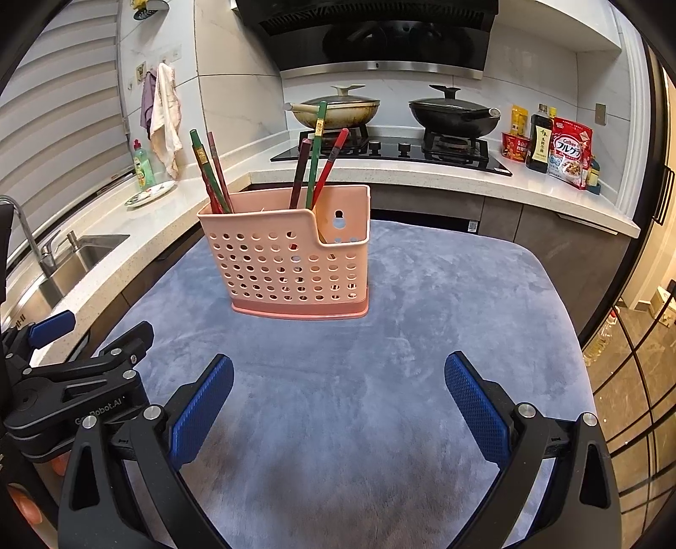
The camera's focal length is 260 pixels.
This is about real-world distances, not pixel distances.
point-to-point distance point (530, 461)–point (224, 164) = 950 millimetres
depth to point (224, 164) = 757 millimetres
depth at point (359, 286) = 295 millimetres
